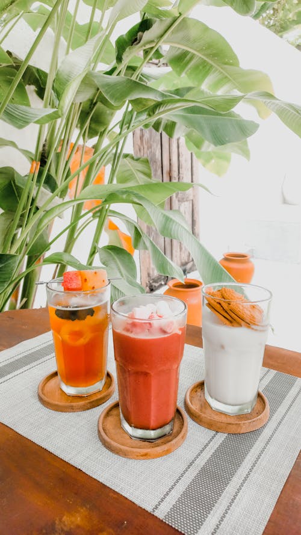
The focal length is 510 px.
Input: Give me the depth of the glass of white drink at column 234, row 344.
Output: ~56.7 cm
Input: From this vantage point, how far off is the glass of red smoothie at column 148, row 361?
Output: ~53.8 cm
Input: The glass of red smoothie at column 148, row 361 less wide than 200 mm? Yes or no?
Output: Yes
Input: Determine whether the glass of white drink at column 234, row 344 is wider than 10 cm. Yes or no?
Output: No
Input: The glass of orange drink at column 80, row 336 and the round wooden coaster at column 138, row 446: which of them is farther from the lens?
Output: The glass of orange drink
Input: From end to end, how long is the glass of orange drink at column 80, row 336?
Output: ~14.5 cm
